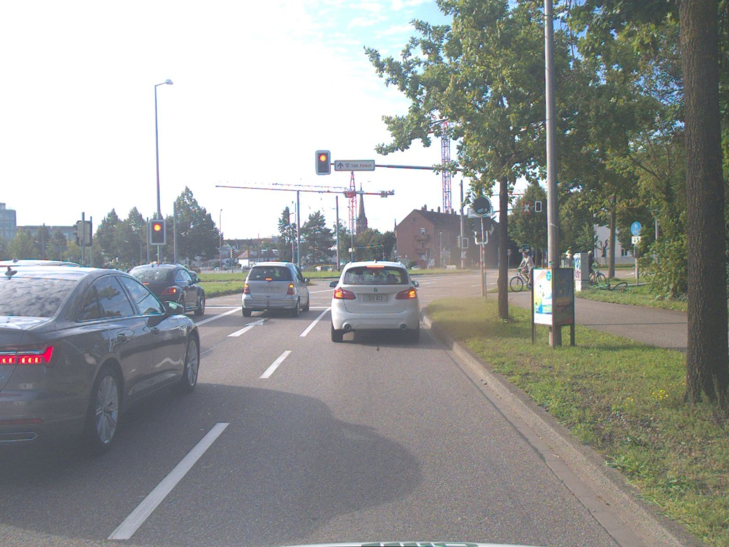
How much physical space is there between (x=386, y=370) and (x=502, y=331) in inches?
174

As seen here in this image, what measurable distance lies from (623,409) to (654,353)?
4.11m

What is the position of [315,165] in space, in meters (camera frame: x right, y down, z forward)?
(-2.11, -4.40, 31.50)

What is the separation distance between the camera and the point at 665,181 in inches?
751

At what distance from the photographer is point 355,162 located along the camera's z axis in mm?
31820

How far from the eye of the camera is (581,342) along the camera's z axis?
12.4 metres

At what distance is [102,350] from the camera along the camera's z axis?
18.9 ft

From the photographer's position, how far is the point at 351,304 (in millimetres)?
14291

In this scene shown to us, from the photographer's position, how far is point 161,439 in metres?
6.54

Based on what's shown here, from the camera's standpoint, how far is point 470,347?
12.3 metres

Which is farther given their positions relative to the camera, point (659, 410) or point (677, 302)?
point (677, 302)

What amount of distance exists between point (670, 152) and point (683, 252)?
8.74 feet

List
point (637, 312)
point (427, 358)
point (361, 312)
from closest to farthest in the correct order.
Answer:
point (427, 358), point (361, 312), point (637, 312)

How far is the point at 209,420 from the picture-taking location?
7.26 meters

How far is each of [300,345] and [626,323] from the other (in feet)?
22.3

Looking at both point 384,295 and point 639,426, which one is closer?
point 639,426

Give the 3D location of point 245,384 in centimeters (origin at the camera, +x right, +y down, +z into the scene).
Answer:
(-152, 137, 952)

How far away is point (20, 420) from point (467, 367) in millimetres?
7268

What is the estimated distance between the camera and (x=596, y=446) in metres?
5.71

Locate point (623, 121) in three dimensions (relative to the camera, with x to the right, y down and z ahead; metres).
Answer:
(4.80, -2.67, 13.48)

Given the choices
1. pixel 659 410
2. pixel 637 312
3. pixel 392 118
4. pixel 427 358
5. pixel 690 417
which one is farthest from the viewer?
pixel 392 118

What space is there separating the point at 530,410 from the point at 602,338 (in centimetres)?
583

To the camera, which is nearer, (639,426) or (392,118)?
(639,426)
